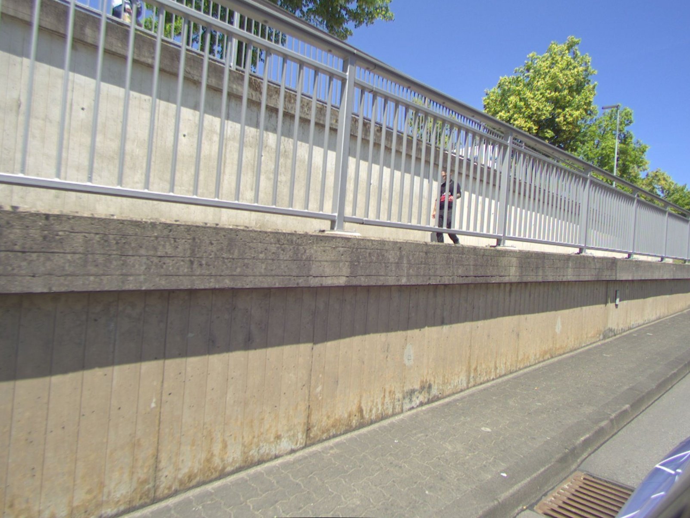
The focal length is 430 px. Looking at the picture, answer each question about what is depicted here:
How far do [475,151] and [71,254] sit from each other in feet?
11.9

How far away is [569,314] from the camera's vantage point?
5900 mm

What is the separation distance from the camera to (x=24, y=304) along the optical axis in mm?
1771

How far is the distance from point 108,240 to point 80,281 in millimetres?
210

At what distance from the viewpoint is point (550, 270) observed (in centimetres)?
518

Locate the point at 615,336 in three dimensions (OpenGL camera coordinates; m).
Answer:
(4.33, -1.19, -7.09)

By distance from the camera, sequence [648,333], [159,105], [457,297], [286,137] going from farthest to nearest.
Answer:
[648,333]
[457,297]
[286,137]
[159,105]

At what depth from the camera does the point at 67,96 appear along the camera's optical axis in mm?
1952

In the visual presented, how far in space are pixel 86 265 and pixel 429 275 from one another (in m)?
2.51

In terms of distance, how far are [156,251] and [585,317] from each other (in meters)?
6.16

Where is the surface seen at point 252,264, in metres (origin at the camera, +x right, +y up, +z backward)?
(-0.53, -0.03, -2.41)

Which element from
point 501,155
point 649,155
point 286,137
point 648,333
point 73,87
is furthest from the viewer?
point 649,155

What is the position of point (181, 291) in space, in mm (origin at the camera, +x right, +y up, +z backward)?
(-856, -160, -2202)

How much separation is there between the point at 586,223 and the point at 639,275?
7.20ft

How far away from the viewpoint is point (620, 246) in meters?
7.50

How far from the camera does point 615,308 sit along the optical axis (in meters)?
7.18

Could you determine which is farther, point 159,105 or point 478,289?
point 478,289

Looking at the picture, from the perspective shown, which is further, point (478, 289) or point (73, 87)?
point (478, 289)

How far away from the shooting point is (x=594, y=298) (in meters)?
6.50

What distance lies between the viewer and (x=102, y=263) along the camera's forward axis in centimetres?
188

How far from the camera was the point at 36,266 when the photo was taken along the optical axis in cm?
170

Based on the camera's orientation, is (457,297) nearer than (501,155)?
Yes

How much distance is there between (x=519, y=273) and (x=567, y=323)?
5.68 feet
